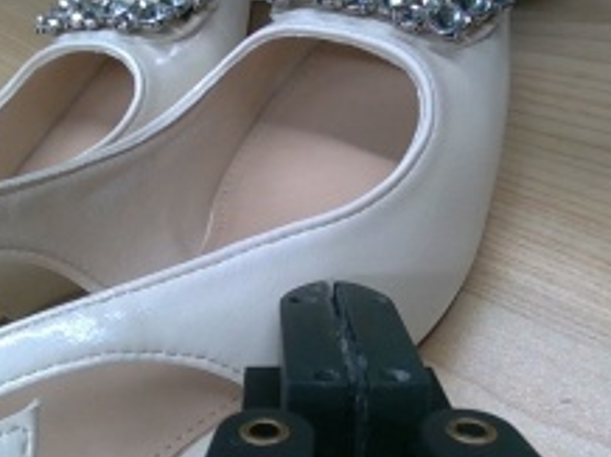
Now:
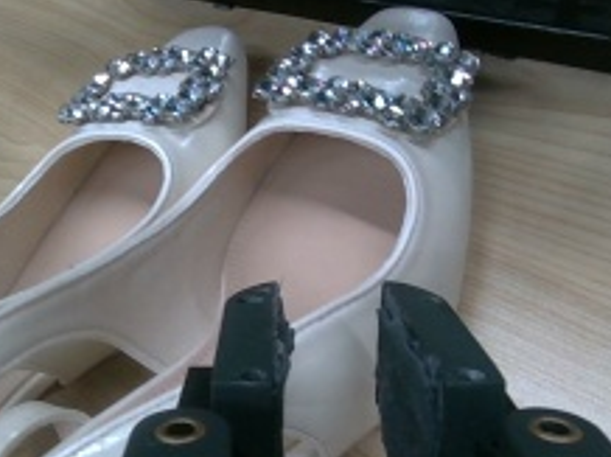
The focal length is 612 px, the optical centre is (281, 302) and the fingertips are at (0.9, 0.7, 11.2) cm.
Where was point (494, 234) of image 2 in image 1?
[527, 167]
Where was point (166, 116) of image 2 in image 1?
[143, 23]
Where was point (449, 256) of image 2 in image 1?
[468, 186]
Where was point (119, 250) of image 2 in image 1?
[70, 165]
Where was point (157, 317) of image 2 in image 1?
[120, 247]
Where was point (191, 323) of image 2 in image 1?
[166, 260]
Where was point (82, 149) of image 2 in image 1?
[57, 64]
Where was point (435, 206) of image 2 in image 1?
[455, 125]
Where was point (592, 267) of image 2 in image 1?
out of view
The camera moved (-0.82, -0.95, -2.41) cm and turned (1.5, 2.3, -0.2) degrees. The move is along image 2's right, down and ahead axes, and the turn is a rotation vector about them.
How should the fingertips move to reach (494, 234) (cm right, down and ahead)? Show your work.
Match in image 1: (527, 167)
Lens distortion: small
With the camera's turn undone = (527, 167) rotated by (-1.5, -2.3, 0.2) degrees = (498, 186)
Disparity in y = 186 - 234 = -48 px
Pixels from centre = 186 - 302 = -116 px
Depth = (focal length × move down - pixels from centre × move ahead) / disparity = (612 × (-0.95) - (-116) × (-2.41)) / (-48) = (-581.4 - 279.56) / (-48) = -860.96 / (-48) = 17.9 cm
Right of the camera = (x - centre x) × depth / focal length = (494 - 281) × 17.9 / 612 = 6.2 cm
Down from the camera = (y - centre y) × depth / focal length = (234 - 302) × 17.9 / 612 = -2.0 cm
From the fingertips = (right, down, depth) - fingertips = (6.2, -2.0, 17.9) - (0.9, 0.7, 11.2) = (5.3, -2.7, 6.7) cm
Is that point where the fingertips would close? no
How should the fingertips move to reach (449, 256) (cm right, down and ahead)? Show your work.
Match in image 1: (468, 186)
Lens distortion: small
With the camera's turn undone = (468, 186) rotated by (-1.5, -2.3, 0.2) degrees = (441, 204)
Disparity in y = 204 - 256 = -52 px
Pixels from centre = 204 - 302 = -98 px
Depth = (focal length × move down - pixels from centre × move ahead) / disparity = (612 × (-0.95) - (-98) × (-2.41)) / (-52) = (-581.4 - 236.18) / (-52) = -817.58 / (-52) = 15.7 cm
Right of the camera = (x - centre x) × depth / focal length = (449 - 281) × 15.7 / 612 = 4.3 cm
Down from the camera = (y - centre y) × depth / focal length = (256 - 302) × 15.7 / 612 = -1.2 cm
From the fingertips = (right, down, depth) - fingertips = (4.3, -1.2, 15.7) - (0.9, 0.7, 11.2) = (3.4, -1.9, 4.5) cm
Is that point where the fingertips would close? no
